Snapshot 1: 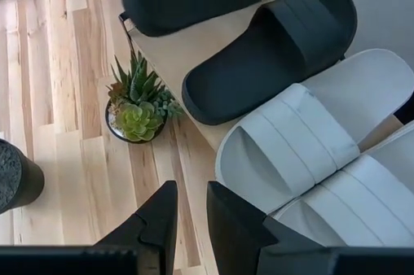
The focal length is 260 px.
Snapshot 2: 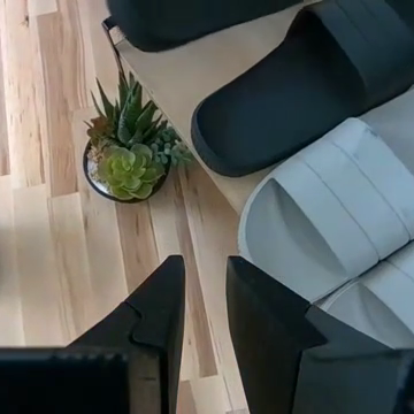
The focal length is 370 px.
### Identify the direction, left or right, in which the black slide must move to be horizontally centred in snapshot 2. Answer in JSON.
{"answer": "left"}

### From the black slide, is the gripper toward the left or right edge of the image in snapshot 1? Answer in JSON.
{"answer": "left"}

